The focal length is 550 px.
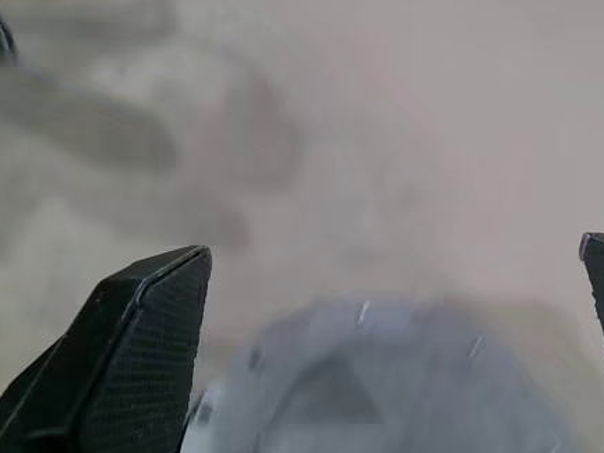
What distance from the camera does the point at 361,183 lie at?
8.96 inches

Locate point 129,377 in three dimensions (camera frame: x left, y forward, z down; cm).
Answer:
(2.1, 7.0, 1.9)

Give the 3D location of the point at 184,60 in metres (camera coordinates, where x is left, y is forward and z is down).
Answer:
(0.056, 0.271, -0.081)

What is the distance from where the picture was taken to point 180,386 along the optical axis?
0.290ft

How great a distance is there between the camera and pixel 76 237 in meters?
0.20

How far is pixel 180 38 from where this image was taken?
0.28 metres

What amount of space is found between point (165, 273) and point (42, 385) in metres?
0.03

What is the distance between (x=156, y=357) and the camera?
79mm

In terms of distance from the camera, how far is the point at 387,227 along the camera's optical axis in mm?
212

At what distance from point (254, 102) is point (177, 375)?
18.7 cm

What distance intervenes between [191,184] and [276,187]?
0.03 meters

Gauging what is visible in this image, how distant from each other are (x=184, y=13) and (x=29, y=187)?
140 mm

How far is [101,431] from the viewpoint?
65 millimetres

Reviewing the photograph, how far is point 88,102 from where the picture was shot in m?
0.24

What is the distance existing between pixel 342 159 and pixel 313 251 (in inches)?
2.11

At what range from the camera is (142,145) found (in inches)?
9.04

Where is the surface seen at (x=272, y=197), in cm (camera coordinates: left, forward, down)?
(1.1, 21.8, -1.2)
